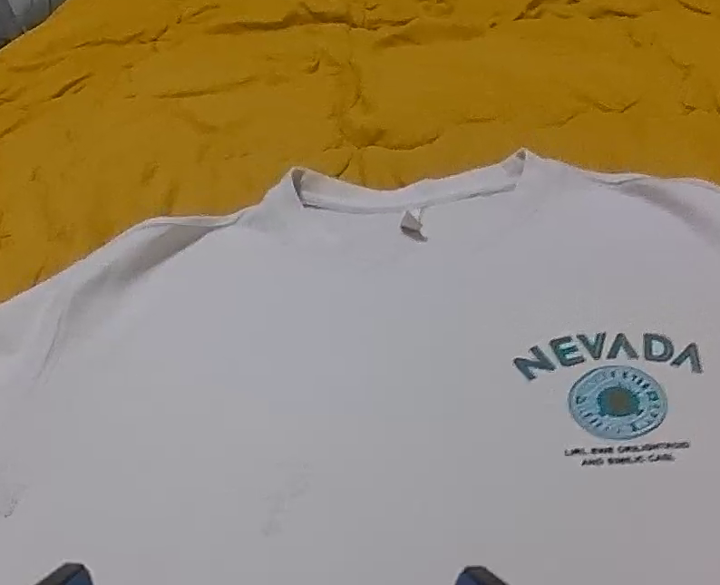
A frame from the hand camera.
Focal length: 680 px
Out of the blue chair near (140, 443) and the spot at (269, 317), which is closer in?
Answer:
not in the image
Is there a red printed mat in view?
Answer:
nope
Depth estimate for the yellow bedspread near (374, 10), please. [meters]
Answer:
about 0.95 meters
